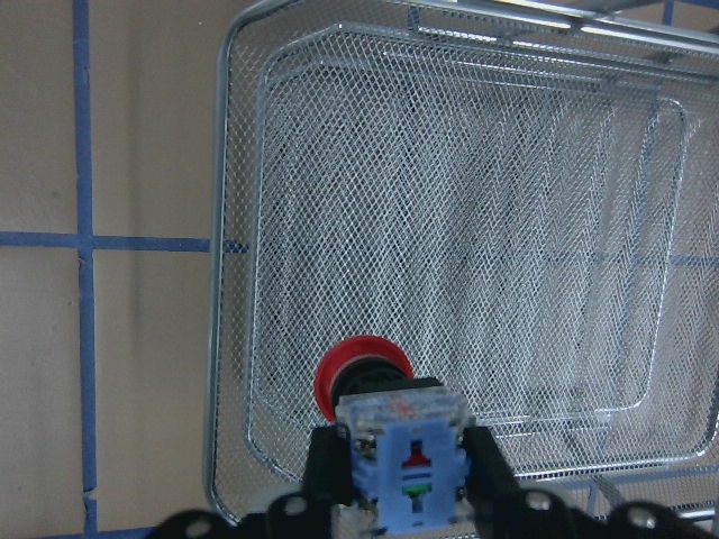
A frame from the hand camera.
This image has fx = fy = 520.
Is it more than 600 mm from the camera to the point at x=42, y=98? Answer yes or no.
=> no
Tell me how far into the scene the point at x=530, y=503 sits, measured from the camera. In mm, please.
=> It's about 111 mm away.
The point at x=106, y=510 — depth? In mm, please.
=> 414 mm or so.
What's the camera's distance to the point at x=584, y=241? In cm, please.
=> The depth is 43.1 cm.
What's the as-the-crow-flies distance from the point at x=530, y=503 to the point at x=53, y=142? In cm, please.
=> The distance is about 37.3 cm.
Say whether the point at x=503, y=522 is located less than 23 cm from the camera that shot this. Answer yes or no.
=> yes
